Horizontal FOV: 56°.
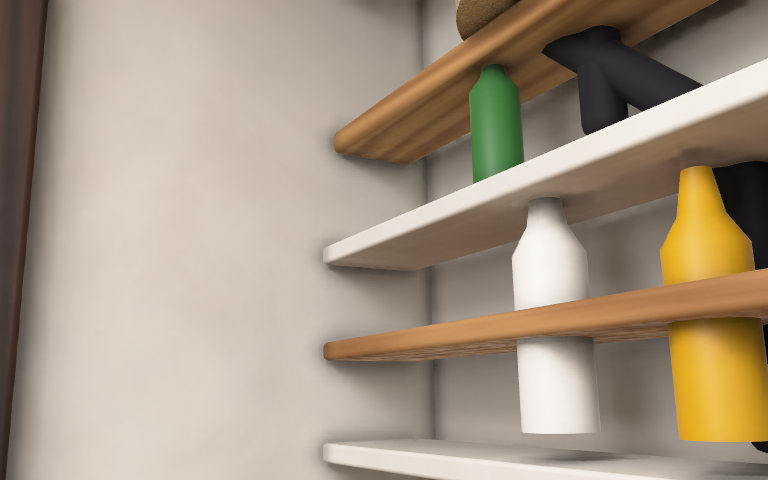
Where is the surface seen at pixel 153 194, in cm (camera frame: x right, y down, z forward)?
(-35.0, -6.9, 109.2)

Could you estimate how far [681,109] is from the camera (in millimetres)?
613

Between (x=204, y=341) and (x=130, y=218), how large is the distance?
0.703 feet

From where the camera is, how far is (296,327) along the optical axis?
1.168 m

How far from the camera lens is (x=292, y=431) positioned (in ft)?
3.708

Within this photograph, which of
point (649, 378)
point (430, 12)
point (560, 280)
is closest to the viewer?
point (560, 280)

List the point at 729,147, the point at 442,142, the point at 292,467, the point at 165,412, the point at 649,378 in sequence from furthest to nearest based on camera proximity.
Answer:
the point at 442,142
the point at 292,467
the point at 165,412
the point at 649,378
the point at 729,147

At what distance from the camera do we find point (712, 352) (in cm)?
59.7

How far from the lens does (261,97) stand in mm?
1217

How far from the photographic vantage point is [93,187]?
3.444 feet

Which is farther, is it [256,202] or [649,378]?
[256,202]

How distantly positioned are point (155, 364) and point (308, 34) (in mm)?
633

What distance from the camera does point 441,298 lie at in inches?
50.52

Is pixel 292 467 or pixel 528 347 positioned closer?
pixel 528 347

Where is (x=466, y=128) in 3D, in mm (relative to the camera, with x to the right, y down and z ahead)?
(133, -179, 1156)

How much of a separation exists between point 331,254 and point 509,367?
0.338m

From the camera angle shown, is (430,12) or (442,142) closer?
(442,142)

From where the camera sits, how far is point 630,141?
2.160 feet

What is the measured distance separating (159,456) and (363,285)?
16.83 inches

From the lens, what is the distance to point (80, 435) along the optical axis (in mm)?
978

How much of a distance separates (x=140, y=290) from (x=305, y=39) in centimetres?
53.5

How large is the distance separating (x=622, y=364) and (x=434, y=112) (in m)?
0.453

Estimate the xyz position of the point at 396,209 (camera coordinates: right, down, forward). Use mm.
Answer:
(23, -56, 1311)
